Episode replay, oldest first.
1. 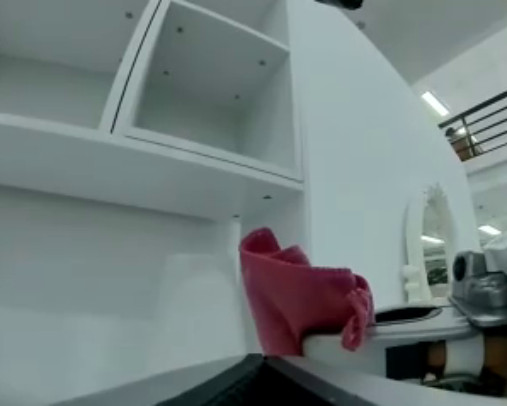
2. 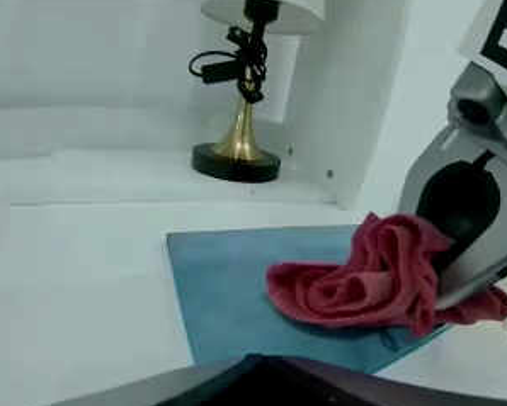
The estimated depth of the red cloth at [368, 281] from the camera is 12 cm.
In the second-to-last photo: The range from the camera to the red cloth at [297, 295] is 15 cm.
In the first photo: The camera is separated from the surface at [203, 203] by 46 cm.
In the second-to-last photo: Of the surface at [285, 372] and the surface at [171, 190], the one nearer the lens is the surface at [285, 372].
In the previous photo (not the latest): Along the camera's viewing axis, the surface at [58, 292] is 38 cm out.
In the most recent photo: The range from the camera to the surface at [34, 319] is 10 cm.
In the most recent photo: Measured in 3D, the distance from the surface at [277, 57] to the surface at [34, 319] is 51 cm.
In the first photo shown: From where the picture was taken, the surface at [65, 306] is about 38 cm away.
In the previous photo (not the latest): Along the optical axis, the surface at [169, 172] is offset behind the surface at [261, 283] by 19 cm.
